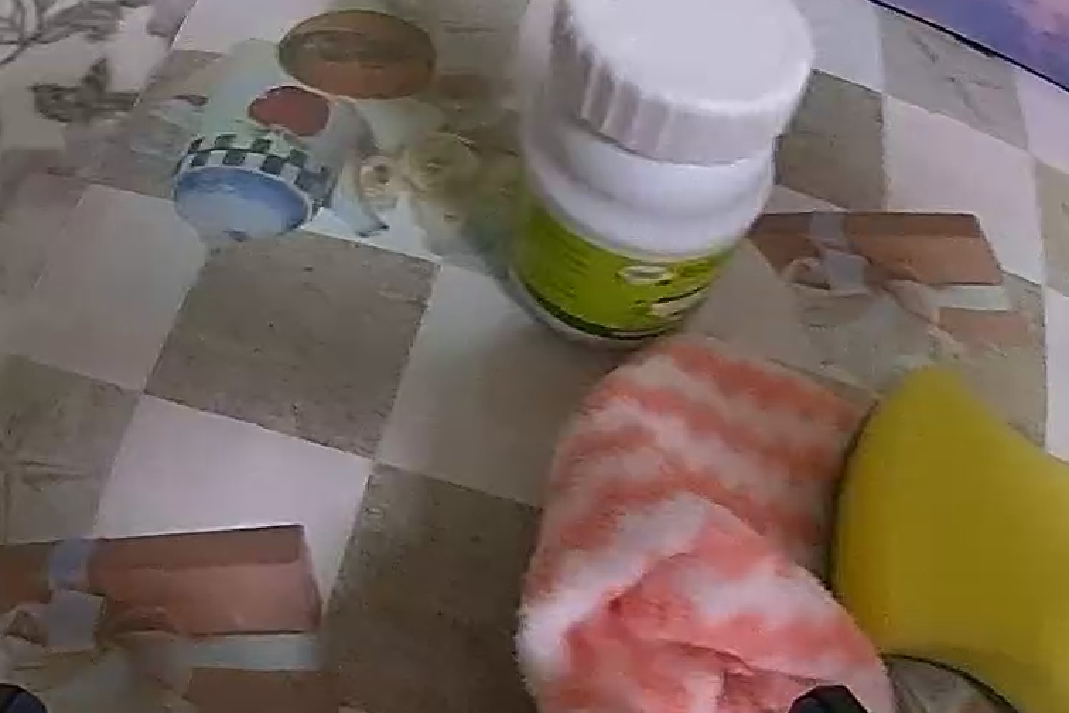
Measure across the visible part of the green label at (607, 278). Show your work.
Real size: about 4.7 cm
Edges: (514, 252), (696, 303)
Size in the image = sqrt((696 - 514)^2 + (303 - 252)^2) = 189 px
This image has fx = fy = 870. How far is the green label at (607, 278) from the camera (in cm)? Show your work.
Depth = focal length * real size / size in the image = 870 * 4.7 / 189 = 21.6 cm
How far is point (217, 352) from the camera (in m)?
0.236
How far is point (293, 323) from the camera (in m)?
0.238
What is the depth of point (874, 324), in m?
0.236
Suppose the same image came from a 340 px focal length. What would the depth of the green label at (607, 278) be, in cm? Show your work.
Depth = focal length * real size / size in the image = 340 * 4.7 / 189 = 8.5 cm
